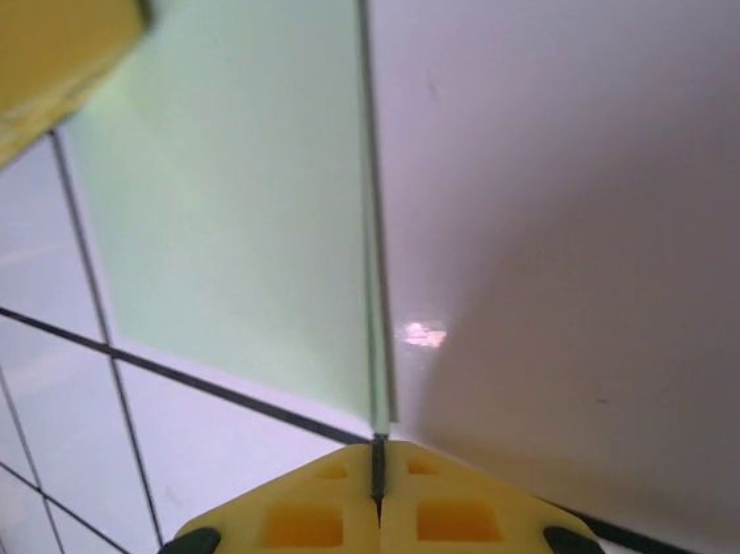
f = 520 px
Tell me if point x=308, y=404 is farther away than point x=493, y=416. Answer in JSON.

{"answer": true}

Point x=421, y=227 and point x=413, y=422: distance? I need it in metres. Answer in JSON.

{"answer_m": 0.039}

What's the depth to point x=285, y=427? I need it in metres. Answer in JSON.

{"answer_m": 0.123}

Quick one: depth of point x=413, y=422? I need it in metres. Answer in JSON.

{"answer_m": 0.100}

